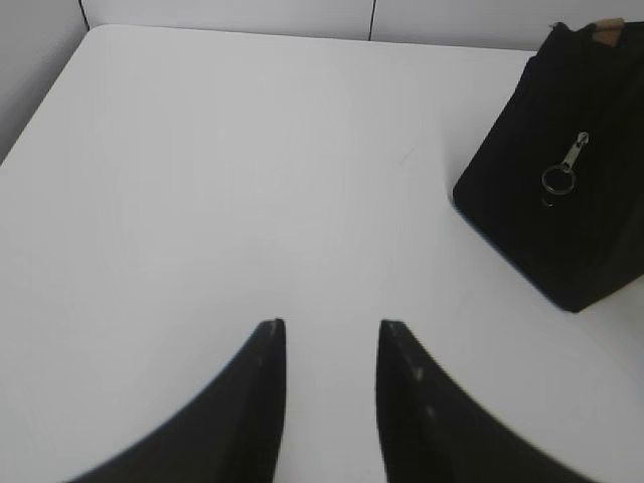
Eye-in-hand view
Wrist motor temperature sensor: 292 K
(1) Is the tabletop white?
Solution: Yes, it is.
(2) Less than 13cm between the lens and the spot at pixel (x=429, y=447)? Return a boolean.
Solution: True
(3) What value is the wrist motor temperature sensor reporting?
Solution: 292 K
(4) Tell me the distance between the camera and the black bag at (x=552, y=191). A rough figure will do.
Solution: 40cm.
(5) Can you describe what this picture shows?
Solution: A black bag-like item with a ring-shaped metal pull lies near the right edge of a white surface, with two dark gripper fingers at the bottom of the view.
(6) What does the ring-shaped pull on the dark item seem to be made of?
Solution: It seems to be made of metal.
